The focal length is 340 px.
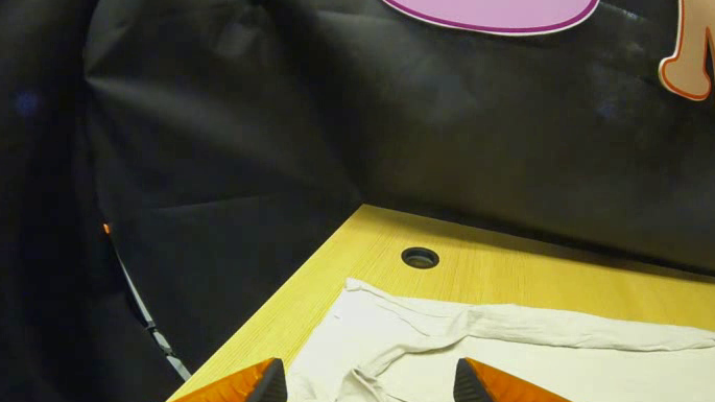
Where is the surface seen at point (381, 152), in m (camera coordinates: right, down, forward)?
(0.032, -0.075, 0.454)

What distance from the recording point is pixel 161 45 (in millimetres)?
375

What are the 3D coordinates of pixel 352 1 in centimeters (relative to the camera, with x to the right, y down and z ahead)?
(-1.0, -26.8, 32.9)

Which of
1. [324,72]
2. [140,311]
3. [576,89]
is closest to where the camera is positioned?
[576,89]

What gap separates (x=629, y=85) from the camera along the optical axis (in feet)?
0.872

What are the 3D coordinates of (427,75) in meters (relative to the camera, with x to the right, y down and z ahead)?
(0.079, -0.167, 0.359)

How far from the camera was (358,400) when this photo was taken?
21.6 centimetres

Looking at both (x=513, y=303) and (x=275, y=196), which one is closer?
(x=513, y=303)

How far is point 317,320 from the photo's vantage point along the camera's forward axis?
325 millimetres

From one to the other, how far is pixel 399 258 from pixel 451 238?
10.1cm

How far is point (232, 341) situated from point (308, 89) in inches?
14.18

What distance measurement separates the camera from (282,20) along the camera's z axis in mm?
370

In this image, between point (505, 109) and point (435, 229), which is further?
point (435, 229)

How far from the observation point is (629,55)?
0.804 ft

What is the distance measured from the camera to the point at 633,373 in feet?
0.700

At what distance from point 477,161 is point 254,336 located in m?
0.353

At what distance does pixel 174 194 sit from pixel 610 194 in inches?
25.16

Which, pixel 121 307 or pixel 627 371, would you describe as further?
pixel 121 307

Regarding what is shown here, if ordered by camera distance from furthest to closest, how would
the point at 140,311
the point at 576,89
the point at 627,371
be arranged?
the point at 140,311 → the point at 576,89 → the point at 627,371

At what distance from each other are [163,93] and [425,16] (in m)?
0.371

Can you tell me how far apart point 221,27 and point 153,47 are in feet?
0.363

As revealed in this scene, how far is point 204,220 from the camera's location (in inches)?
19.63

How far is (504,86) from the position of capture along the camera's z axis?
13.08 inches
